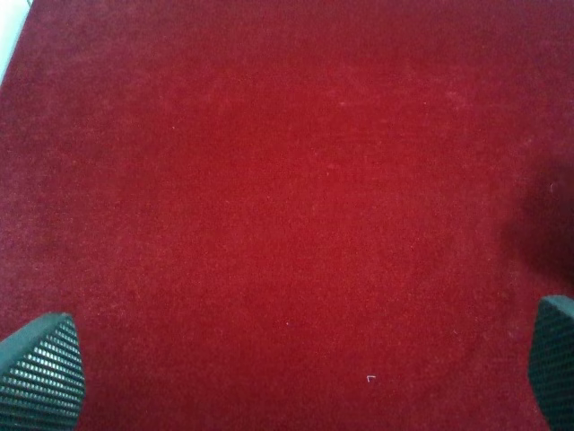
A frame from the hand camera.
Say the depth of the spot at pixel (66,194). Tell me briefly. -> Roughly 0.44 metres from the viewpoint.
How far does the spot at pixel (534,127) lie from the point of view of this shot? Tell me briefly. -> Approximately 0.47 metres.
For this image, determine the depth of the spot at pixel (92,262). Tell me briefly. -> Approximately 0.41 metres.
Check if the spot at pixel (369,385) is closer to camera than the spot at pixel (161,30). -> yep
